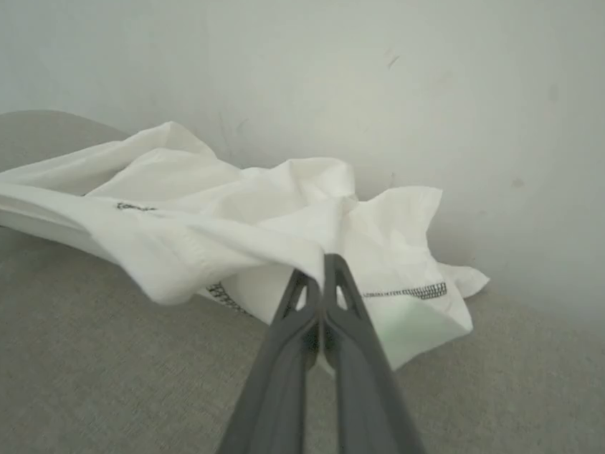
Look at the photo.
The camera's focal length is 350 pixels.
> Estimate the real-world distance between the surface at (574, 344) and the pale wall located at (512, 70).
23.4 cm
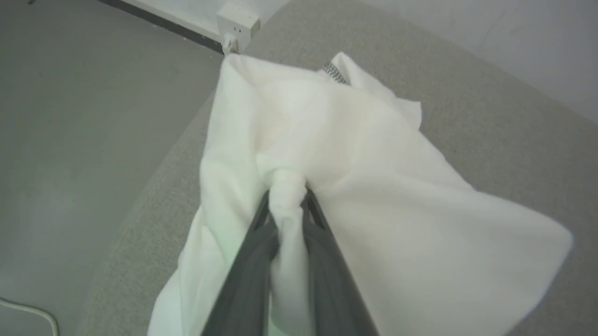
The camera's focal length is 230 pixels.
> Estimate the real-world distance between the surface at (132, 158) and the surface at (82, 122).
17.0 cm
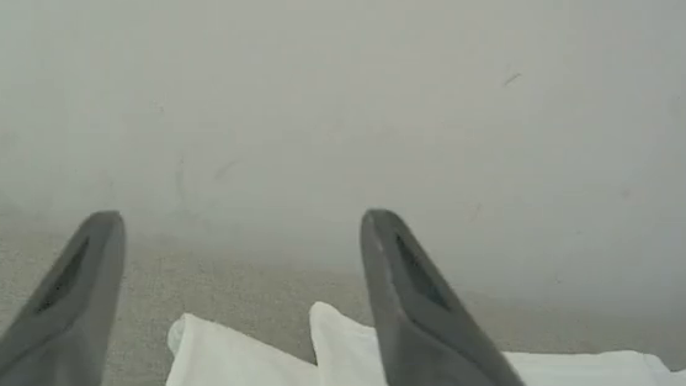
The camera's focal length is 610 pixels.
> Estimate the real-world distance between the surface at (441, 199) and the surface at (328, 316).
20.5 cm
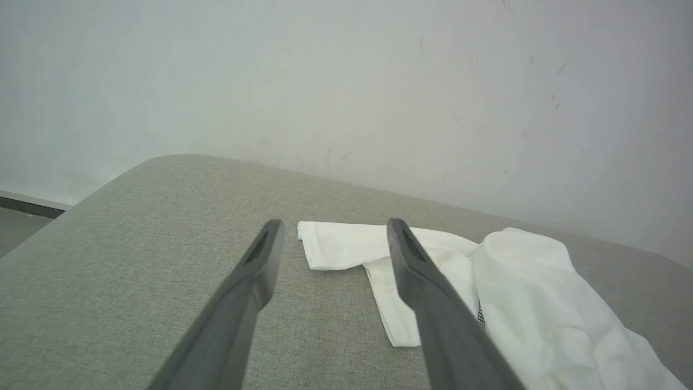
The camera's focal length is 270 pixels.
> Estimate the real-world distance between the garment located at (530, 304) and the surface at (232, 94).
55.3 cm
